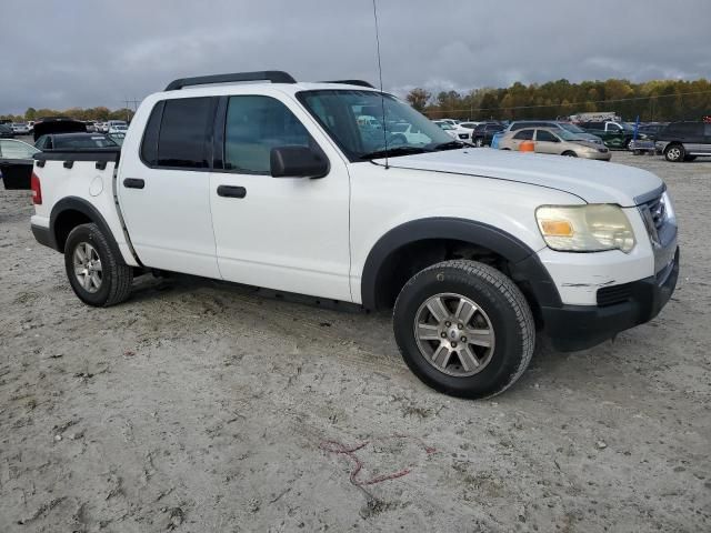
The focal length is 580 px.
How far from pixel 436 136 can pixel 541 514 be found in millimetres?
2793

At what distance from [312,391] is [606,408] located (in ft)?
5.50

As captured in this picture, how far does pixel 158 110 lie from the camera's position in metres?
4.46

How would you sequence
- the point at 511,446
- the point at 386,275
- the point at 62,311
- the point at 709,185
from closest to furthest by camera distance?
the point at 511,446, the point at 386,275, the point at 62,311, the point at 709,185

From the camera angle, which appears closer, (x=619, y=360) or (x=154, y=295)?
(x=619, y=360)

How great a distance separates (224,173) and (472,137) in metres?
30.7

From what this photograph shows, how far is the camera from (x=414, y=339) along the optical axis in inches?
133

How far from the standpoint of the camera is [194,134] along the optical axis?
417cm

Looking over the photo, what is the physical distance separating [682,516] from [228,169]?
3.19 m

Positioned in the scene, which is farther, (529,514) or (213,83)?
(213,83)

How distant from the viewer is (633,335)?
4.18 meters

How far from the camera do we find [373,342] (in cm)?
424

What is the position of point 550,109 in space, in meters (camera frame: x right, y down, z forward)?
(17.09, -13.78, 50.91)

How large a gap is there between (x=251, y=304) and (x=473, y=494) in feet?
9.81

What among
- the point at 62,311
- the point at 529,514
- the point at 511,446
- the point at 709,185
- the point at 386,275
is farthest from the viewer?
the point at 709,185

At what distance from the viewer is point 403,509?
2.46 metres

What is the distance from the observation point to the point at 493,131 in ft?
107

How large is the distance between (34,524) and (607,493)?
96.0 inches

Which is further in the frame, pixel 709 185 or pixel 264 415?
pixel 709 185

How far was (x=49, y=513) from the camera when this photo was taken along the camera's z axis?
2496 mm

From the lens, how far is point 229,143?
397cm

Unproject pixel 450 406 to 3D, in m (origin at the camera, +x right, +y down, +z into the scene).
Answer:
(0.54, 0.79, 3.28)

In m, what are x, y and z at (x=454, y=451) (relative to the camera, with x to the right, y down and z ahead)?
(0.49, 0.91, 2.86)
